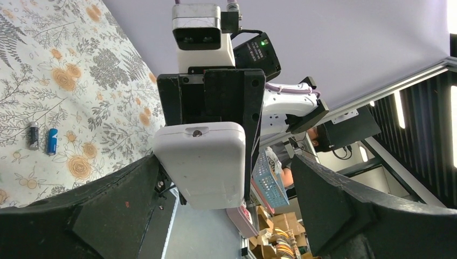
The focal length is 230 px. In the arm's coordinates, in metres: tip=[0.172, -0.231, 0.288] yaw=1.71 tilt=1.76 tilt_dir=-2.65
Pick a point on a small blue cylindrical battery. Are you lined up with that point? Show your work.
Small blue cylindrical battery: pixel (53, 131)
Spot straight below the gripper: (225, 161)
Offset right in the picture ≈ -0.064 m
Offset up in the picture ≈ 0.188 m
Picture right, in the arm's axes = (cos(yaw), sin(yaw)) = (cos(1.71), sin(1.71)) = (-0.139, 0.990)
Picture up, in the arm's axes = (-sin(yaw), cos(yaw)) = (-0.990, -0.139)
Move = offset right * picture right + offset up * picture up = -0.064 * (-0.139, 0.990) + 0.188 * (-0.990, -0.139) = (-0.177, -0.089) m
Target = tip + move = (0.172, -0.231) + (-0.177, -0.089) = (-0.005, -0.320) m
Length of the move = sqrt((-0.177)^2 + (-0.089)^2) = 0.198 m
Lined up (within 0.02 m)? 0.198 >= 0.02, so no
